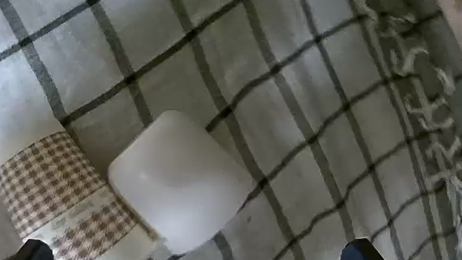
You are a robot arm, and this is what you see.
1. The white cup @ (x=179, y=182) — how wide is it in reality?
[1] 4.3 centimeters
[2] 15.5 centimeters
[3] 10.1 centimeters
[4] 6.6 centimeters
4
2. depth of the white cup @ (x=179, y=182)
[1] 30.1 centimeters
[2] 11.7 centimeters
[3] 7.3 centimeters
[4] 18.8 centimeters
4
3. If you measured straight from the checked cloth @ (x=130, y=16) to the white cup @ (x=179, y=182) with a ruler, what would you get?
[1] 12.1 centimeters
[2] 26.2 centimeters
[3] 5.6 centimeters
1
4. Which would the camera see as farther away: the checked cloth @ (x=130, y=16) or the brown-patterned paper cup @ (x=66, y=200)?
[1] the brown-patterned paper cup
[2] the checked cloth
2
